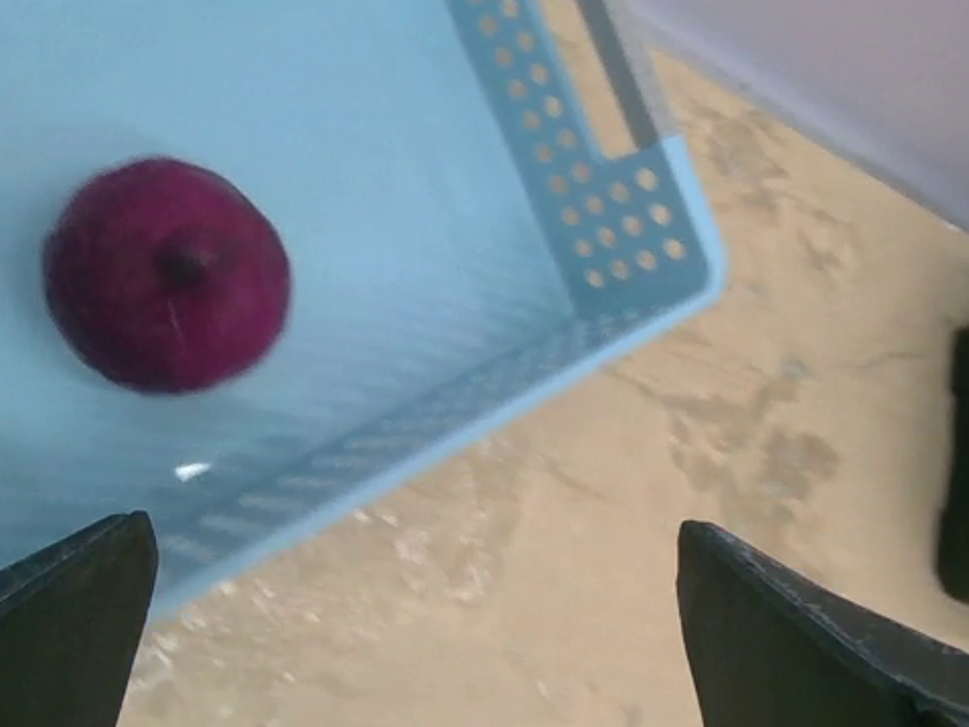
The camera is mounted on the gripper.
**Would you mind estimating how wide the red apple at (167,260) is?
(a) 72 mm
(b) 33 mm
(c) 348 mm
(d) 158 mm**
(a) 72 mm

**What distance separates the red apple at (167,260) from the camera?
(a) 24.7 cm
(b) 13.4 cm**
(a) 24.7 cm

